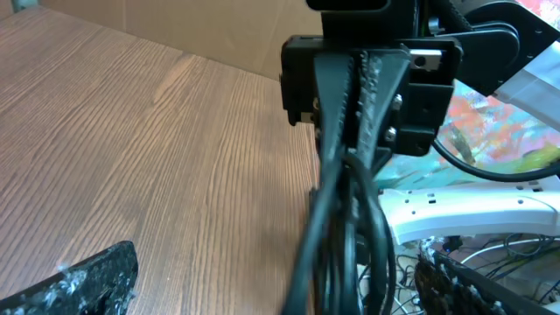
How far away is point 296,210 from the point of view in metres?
0.556

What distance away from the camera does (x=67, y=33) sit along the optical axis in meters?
0.681

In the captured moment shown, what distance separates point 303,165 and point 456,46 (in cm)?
50.5

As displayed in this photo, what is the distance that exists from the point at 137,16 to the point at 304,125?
0.522 meters

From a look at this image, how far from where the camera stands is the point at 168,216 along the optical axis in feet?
1.503

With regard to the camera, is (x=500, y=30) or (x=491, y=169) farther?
(x=491, y=169)

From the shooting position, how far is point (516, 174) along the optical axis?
326 mm

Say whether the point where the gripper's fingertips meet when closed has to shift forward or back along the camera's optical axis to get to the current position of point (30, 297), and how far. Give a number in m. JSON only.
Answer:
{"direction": "back", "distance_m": 0.037}

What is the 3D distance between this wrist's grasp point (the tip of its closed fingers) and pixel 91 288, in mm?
53

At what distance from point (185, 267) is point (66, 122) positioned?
0.351 metres

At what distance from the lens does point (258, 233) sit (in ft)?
1.621

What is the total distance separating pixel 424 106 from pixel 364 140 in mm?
71

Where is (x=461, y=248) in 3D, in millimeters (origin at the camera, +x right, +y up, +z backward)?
(903, -455, -1408)

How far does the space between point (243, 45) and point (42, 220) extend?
60.5cm

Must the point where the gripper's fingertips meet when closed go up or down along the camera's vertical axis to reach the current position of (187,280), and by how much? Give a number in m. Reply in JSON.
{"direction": "down", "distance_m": 0.141}

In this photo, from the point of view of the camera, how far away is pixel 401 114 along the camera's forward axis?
0.530 ft

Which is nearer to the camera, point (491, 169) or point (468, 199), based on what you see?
point (468, 199)

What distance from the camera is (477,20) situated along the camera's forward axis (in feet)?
0.636

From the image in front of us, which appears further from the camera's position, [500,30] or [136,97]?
[136,97]

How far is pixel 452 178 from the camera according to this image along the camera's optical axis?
1.137 metres

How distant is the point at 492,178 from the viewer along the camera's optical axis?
333 millimetres

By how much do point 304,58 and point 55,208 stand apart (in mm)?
438

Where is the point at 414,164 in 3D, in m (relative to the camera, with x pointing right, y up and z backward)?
(0.523, -0.028, -1.111)

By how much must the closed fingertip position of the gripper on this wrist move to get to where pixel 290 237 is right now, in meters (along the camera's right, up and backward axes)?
(0.019, -0.109, -0.415)

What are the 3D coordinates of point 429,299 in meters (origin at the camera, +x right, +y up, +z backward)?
(0.046, -0.044, -0.088)

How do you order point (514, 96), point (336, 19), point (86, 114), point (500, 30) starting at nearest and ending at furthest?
point (336, 19) < point (500, 30) < point (514, 96) < point (86, 114)

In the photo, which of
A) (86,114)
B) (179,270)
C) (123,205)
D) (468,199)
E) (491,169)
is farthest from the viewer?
(491,169)
